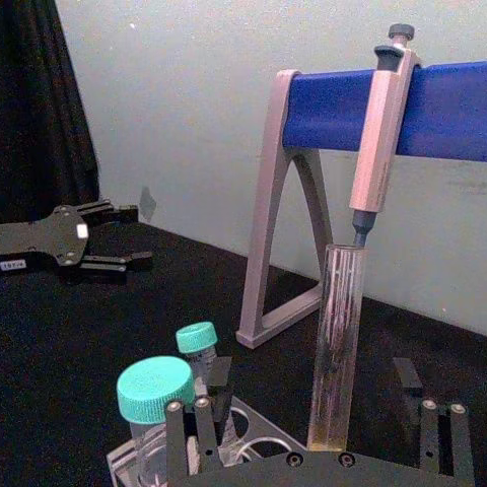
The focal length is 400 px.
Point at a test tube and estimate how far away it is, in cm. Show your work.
Location: (344, 259)
Endpoints: (317, 346), (355, 350)
Size in pixels = sqrt((355 - 317)**2 + (350 - 346)**2) = 38 px
Physical size ~ 1.6 cm
Distance from the camera = focal length * physical size / size in pixels = 400 * 1.6 / 38 = 16.8 cm
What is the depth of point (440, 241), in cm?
43.2
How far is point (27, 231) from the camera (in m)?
0.348
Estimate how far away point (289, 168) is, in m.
0.549
